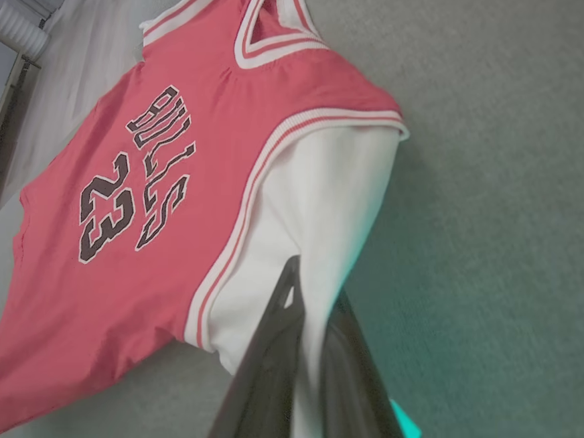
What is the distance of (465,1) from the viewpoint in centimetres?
17.6

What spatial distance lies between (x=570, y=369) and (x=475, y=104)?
0.120m

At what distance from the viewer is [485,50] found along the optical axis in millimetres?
161

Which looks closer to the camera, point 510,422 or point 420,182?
point 510,422

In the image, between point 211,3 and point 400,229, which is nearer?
point 400,229

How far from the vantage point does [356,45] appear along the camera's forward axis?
20.6 cm

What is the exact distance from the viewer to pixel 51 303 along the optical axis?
28.3 cm

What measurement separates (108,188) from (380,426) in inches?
12.47

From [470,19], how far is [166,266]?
0.226m

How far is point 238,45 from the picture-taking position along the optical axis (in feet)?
0.819

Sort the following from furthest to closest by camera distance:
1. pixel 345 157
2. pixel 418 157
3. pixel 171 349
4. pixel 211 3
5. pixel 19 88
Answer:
1. pixel 19 88
2. pixel 211 3
3. pixel 171 349
4. pixel 418 157
5. pixel 345 157

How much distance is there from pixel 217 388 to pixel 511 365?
0.505 feet

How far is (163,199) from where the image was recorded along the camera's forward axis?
0.808 feet

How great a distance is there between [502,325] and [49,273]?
0.362 m

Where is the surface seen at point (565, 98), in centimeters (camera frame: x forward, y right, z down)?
(13.6, 11.7, -5.2)

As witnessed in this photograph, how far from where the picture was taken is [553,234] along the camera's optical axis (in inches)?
4.96

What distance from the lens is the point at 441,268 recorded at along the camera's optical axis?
144 millimetres

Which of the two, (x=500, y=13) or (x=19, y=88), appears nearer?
(x=500, y=13)

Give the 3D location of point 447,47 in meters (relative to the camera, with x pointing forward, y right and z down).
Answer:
(0.173, 0.082, -0.090)

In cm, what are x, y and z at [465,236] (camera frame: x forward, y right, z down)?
(14.2, 7.7, 0.8)

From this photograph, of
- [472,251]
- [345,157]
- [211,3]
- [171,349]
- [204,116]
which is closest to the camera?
[345,157]

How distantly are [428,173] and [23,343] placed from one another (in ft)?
1.080

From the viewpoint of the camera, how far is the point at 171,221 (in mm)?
231
